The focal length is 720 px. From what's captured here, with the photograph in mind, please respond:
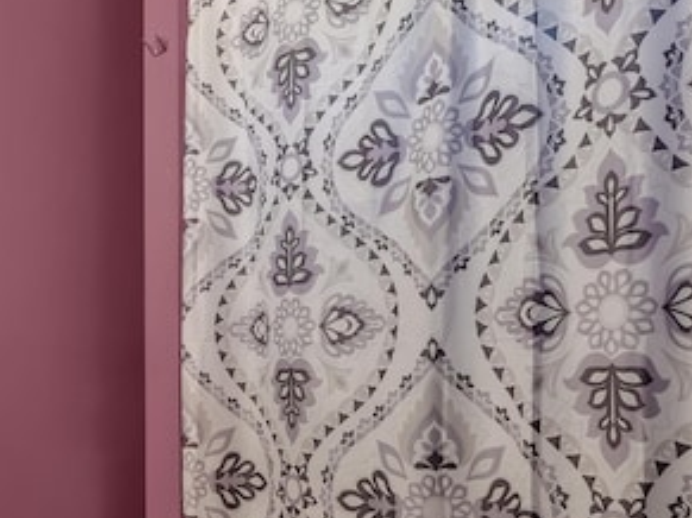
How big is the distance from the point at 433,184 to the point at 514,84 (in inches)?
6.7

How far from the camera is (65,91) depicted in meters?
1.85

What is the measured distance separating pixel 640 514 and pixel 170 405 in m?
0.90

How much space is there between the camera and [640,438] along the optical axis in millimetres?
906

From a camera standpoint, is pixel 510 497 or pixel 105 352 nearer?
pixel 510 497

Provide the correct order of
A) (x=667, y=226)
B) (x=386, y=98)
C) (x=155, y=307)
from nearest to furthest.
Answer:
(x=667, y=226)
(x=386, y=98)
(x=155, y=307)

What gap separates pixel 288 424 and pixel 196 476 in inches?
10.0

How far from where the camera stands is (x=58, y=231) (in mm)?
1804

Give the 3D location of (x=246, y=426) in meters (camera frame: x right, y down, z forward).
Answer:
(-0.19, 0.31, 1.30)

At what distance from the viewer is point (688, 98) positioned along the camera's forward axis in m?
0.92

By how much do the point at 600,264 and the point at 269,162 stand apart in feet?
1.98

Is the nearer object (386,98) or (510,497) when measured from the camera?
(510,497)

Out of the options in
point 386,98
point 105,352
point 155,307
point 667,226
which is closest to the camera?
point 667,226

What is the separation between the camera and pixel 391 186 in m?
1.17

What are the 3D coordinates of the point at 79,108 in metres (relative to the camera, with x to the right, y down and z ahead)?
(-0.71, -0.40, 1.89)

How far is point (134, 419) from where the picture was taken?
1.99m

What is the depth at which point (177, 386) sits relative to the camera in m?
1.43

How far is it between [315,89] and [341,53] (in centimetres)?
7

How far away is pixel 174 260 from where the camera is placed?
1456 millimetres

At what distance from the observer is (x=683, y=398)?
889 millimetres

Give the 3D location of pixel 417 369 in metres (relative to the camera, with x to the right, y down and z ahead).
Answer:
(0.10, 0.17, 1.10)

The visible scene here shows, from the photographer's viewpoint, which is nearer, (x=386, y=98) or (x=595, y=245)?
(x=595, y=245)

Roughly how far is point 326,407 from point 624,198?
1.78 feet
